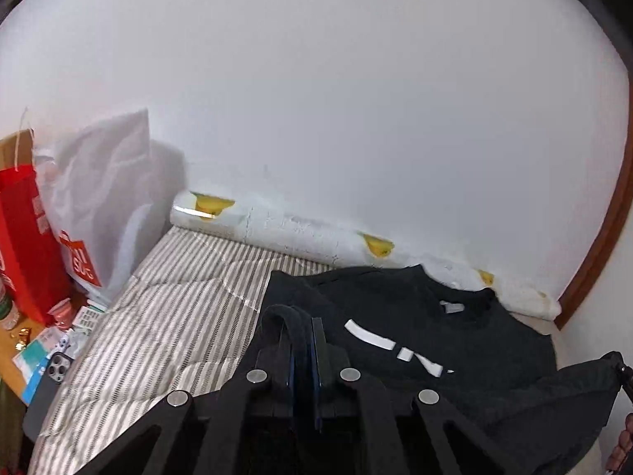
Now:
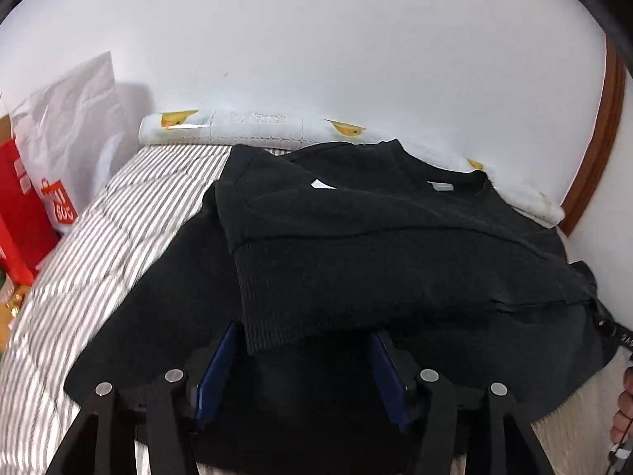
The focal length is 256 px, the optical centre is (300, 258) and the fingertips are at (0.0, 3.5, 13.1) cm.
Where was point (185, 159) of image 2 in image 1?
[219, 260]
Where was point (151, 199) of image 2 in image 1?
[187, 308]
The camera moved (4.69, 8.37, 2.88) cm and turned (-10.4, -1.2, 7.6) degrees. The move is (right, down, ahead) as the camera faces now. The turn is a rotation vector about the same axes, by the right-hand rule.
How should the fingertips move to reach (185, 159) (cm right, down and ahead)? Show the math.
Match in image 1: (219, 260)
Lens distortion: too large to triangulate
Depth ≈ 28.5 cm
Right of the camera ≈ -14.7 cm
Down from the camera ≈ -12.7 cm
From the fingertips = (right, down, depth) − fingertips = (-14.7, -12.7, 28.5) − (0.0, 3.5, 13.1) = (-14.7, -16.2, 15.4) cm
Between the fingers? no
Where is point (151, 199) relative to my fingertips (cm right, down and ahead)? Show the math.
Match in image 1: (187, 308)
Lens distortion: too large to triangulate
Depth ≈ 22.4 cm
Right of the camera ≈ -15.1 cm
Down from the camera ≈ -6.1 cm
From the fingertips = (right, down, depth) − fingertips = (-15.1, -6.1, 22.4) − (0.0, 3.5, 13.1) = (-15.1, -9.6, 9.3) cm
Between the fingers? no
